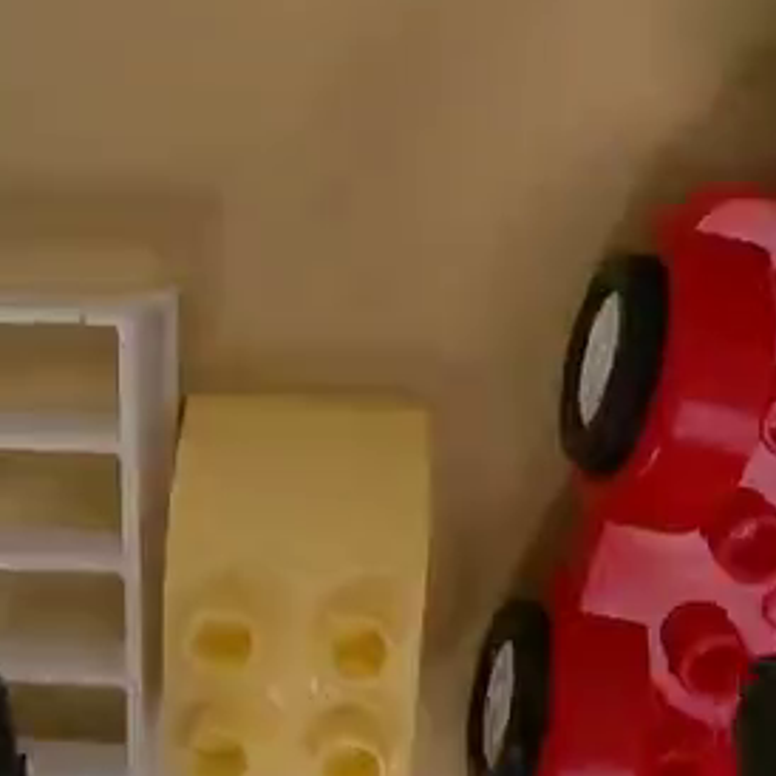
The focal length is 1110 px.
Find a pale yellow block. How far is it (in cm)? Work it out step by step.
Pixel: (298, 593)
Opposite edges: (165, 587), (422, 606)
Span in pixels = √((422 - 165)² + (606 - 587)²) = 258 px
Actual span ≈ 3.2 cm
Distance = focal length × actual span / span in pixels = 1110 × 3.2 / 258 = 13.8 cm
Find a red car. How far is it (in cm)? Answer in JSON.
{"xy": [763, 539], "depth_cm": 13.3}
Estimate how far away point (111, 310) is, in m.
0.139
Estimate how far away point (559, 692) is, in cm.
13.6
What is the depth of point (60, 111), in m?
0.143
